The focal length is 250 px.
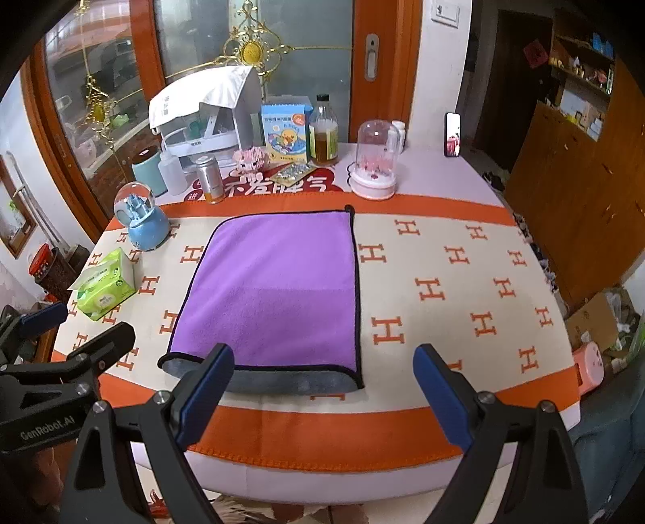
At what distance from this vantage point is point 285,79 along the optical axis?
0.595 metres

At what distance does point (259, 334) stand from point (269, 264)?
0.128 metres

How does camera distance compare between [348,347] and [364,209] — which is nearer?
[348,347]

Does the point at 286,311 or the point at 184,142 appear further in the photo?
the point at 184,142

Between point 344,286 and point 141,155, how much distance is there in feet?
2.162

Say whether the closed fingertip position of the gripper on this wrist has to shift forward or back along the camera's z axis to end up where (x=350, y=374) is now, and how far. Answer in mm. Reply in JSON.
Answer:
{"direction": "forward", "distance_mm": 162}

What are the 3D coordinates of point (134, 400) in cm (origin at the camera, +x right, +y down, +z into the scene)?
(-30.1, 19.7, 27.1)

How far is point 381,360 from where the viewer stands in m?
0.325

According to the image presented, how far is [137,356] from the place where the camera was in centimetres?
31.6

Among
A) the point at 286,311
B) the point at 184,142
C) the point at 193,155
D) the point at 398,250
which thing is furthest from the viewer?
the point at 193,155

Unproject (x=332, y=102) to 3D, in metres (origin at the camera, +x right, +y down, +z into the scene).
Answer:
(0.032, -0.591, 0.684)

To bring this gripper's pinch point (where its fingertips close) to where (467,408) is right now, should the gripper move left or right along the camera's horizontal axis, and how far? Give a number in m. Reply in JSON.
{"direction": "right", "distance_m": 0.051}

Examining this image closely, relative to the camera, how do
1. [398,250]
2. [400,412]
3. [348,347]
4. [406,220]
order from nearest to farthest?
[400,412], [348,347], [398,250], [406,220]

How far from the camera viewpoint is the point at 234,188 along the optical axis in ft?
1.876

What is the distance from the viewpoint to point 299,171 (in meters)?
0.600

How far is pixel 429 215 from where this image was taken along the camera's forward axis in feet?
1.654

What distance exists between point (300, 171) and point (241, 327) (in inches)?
17.00

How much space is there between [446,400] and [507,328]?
380 millimetres

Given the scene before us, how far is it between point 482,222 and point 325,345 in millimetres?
474

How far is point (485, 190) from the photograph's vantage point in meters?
0.588

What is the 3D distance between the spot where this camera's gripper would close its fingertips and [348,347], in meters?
0.216

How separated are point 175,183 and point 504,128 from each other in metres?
3.260

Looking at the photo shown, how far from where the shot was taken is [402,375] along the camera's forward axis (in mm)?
311

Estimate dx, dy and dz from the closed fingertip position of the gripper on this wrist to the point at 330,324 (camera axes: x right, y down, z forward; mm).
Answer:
(10, 32, 225)

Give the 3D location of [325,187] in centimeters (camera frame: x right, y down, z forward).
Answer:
(0.5, -21.4, 56.4)

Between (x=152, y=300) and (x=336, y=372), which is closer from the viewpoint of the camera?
(x=336, y=372)

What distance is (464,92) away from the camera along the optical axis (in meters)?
2.052
